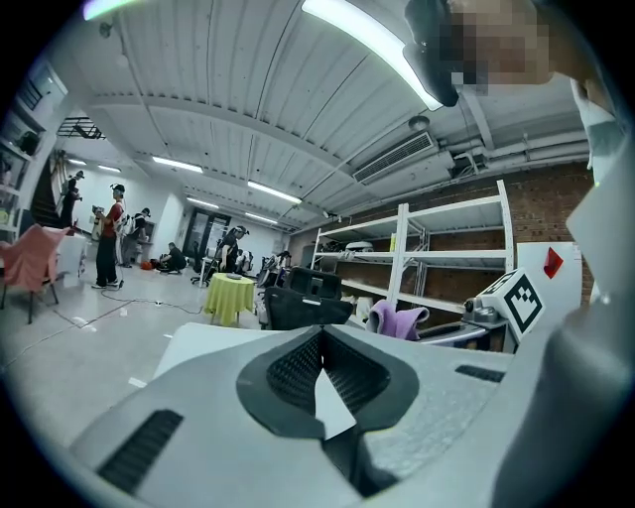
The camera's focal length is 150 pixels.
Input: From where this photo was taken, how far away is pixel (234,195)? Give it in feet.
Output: 14.4
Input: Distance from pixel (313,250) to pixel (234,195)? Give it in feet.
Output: 10.5
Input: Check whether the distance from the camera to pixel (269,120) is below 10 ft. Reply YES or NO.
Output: YES.
